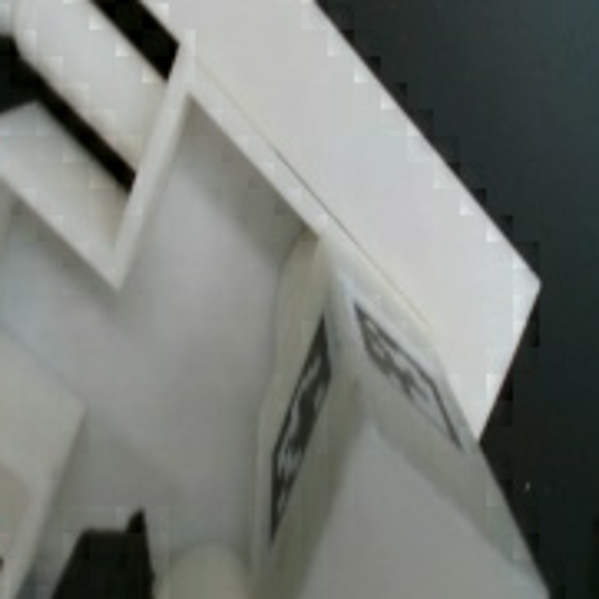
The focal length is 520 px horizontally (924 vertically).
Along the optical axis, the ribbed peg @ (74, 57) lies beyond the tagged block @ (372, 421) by 63 mm.
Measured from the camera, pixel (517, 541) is 75 mm away.
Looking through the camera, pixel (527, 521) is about 175 mm away.
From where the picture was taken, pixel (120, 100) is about 131 mm away.
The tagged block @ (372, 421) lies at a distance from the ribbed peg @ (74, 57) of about 98 mm.
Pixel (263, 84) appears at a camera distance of 119 mm.
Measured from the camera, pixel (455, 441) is 88 mm away.
